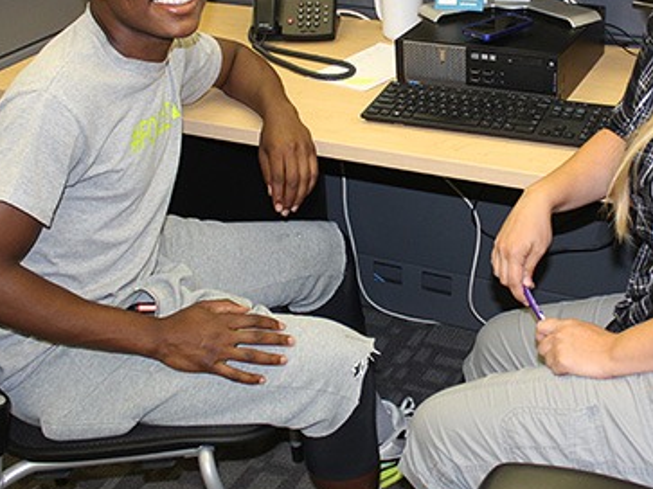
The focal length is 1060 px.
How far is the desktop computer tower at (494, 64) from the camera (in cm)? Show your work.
Opposite edges: (395, 41), (598, 60)
Real size ≈ 34.7 cm
Size in the image = √((598 - 395)² + (60 - 41)²) = 204 px
Distance from the camera = focal length × real size / size in the image = 1060 × 34.7 / 204 = 180.3 cm
